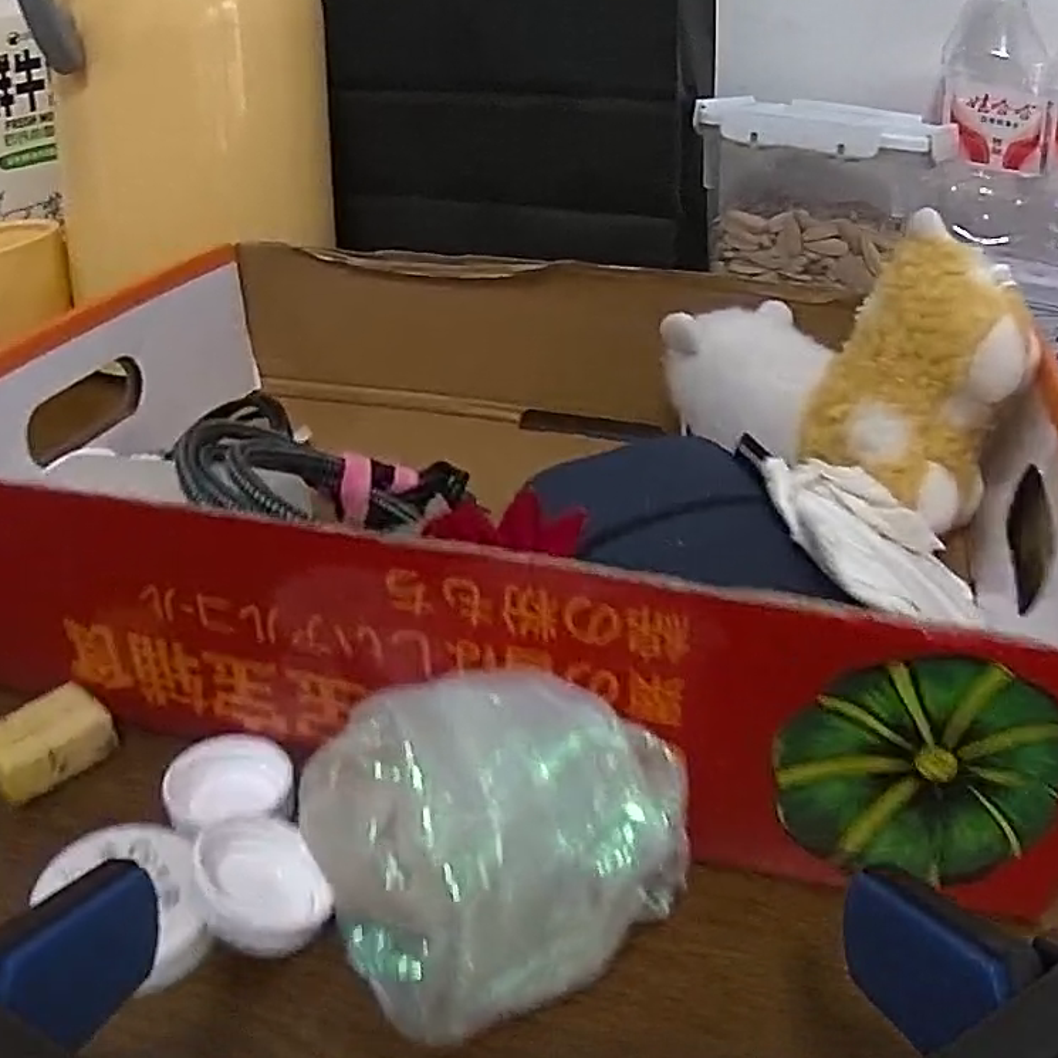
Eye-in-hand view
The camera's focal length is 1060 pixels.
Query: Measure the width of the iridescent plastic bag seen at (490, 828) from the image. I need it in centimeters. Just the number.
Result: 6.3
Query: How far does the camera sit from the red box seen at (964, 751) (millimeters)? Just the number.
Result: 183
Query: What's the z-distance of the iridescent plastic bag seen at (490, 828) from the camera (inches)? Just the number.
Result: 6.4
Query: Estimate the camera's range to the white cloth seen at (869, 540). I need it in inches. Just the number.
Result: 9.1
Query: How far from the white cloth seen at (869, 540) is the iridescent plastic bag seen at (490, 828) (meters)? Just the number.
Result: 0.121
